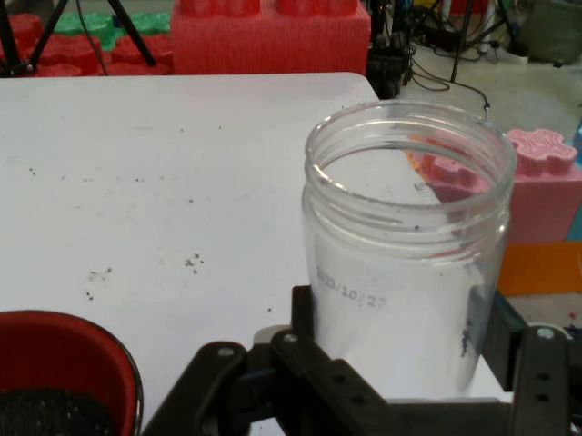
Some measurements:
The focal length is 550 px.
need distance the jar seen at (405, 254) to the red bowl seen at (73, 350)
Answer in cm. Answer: around 24.3 cm
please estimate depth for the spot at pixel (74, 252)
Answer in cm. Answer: around 45.8 cm
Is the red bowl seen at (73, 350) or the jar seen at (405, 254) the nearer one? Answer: the jar
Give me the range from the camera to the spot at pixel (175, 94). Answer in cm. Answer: around 72.7 cm
